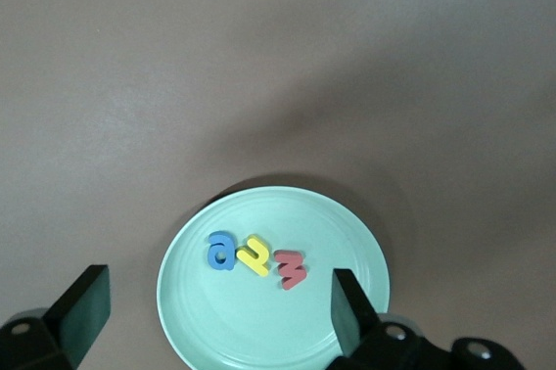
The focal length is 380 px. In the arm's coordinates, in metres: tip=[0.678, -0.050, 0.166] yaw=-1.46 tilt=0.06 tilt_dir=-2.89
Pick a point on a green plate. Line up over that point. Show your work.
Green plate: pixel (233, 321)
Spot straight below the gripper: (231, 195)
Gap right in the picture ≈ -0.003 m
Gap up in the picture ≈ -0.129 m
Picture right, in the arm's axes = (cos(yaw), sin(yaw)) = (cos(-1.46), sin(-1.46)) = (0.111, -0.994)
Picture up, in the arm's axes = (-sin(yaw), cos(yaw)) = (0.994, 0.111)
Move = gap right · picture right + gap up · picture up = -0.003 · (0.111, -0.994) + (-0.129) · (0.994, 0.111) = (-0.129, -0.011) m
Target = tip + move = (0.678, -0.050) + (-0.129, -0.011) = (0.549, -0.061) m
Distance to move = √((-0.129)² + (-0.011)²) = 0.129 m
Lined up before moving (within 0.02 m)? 0.129 ≥ 0.02, so no
